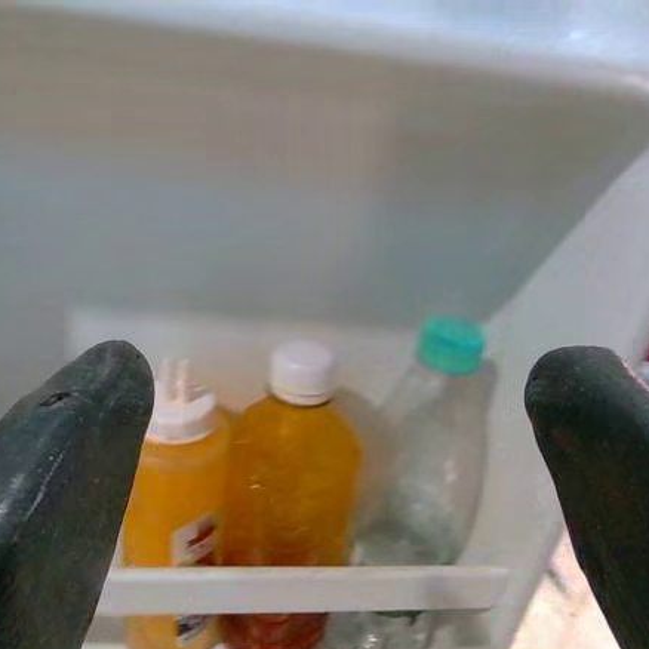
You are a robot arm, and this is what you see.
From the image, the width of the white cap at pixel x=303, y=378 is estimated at 26 millimeters.
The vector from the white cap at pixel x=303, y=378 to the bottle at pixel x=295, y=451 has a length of 35 millimeters.
